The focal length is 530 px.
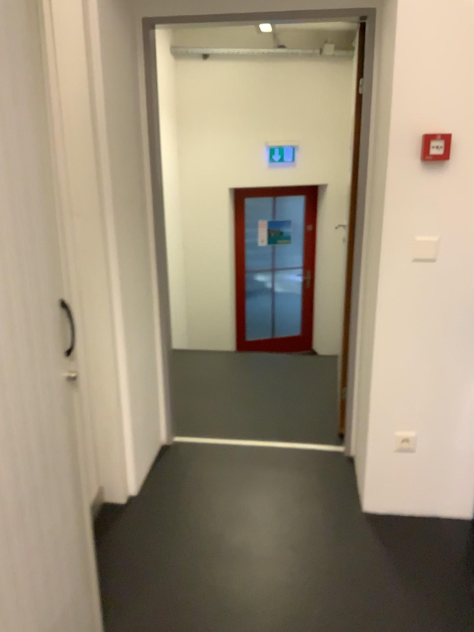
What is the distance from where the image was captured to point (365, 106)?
218cm

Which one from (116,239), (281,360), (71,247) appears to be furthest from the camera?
(281,360)

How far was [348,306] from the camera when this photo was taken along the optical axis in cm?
260

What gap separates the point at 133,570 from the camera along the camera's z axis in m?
1.97

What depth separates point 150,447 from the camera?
2.69 metres

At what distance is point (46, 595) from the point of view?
128cm

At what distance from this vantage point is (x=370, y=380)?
2.14 m

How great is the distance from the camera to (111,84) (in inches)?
80.0

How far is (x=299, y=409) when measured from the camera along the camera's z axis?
316 cm

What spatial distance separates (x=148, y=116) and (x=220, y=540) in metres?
1.76

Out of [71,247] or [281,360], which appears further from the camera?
[281,360]

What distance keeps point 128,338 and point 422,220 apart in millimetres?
1274

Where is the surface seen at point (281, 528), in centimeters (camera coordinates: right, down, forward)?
(19, 91, 219)

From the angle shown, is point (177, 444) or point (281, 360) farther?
point (281, 360)

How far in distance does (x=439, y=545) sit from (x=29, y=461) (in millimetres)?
1664

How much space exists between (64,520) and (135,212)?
133 cm

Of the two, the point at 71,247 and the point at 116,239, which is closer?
the point at 71,247

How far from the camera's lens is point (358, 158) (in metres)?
2.30

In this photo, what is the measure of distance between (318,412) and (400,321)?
1249 mm

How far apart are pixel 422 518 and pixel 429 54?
1811 millimetres

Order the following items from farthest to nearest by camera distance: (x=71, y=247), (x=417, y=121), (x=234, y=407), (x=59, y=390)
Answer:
(x=234, y=407)
(x=71, y=247)
(x=417, y=121)
(x=59, y=390)

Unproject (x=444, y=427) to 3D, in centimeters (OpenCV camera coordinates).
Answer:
(84, 48, 213)

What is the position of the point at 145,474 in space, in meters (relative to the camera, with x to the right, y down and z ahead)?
(-0.43, 0.79, 2.54)
